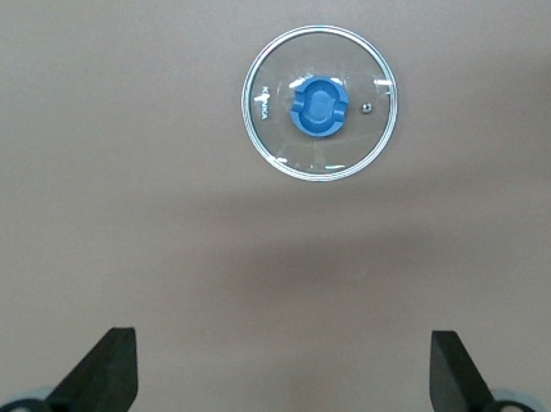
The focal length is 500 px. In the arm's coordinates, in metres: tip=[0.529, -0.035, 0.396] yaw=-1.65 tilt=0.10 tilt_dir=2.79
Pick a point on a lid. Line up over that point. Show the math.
Lid: pixel (320, 103)
Where the gripper would land: (317, 142)
Offset right in the picture ≈ 0.004 m
Offset up in the picture ≈ 0.047 m
Picture right, in the arm's axes = (cos(yaw), sin(yaw)) = (cos(-1.65), sin(-1.65)) = (-0.079, -0.997)
Picture up, in the arm's axes = (-sin(yaw), cos(yaw)) = (0.997, -0.079)
Move = offset right × picture right + offset up × picture up = 0.004 × (-0.079, -0.997) + 0.047 × (0.997, -0.079) = (0.047, -0.008) m
Goal = tip + move = (0.529, -0.035) + (0.047, -0.008) = (0.576, -0.043) m
Distance to move = √(0.047² + (-0.008)²) = 0.048 m
Already lined up (within 0.02 m)? 0.048 ≥ 0.02, so no
